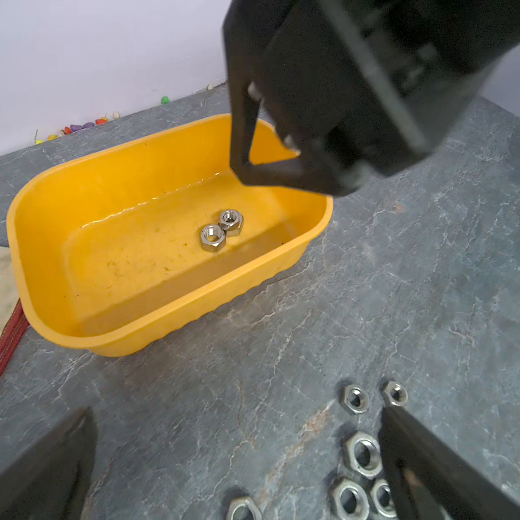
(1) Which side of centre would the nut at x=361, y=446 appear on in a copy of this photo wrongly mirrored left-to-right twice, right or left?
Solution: Right.
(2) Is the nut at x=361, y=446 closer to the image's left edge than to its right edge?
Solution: No.
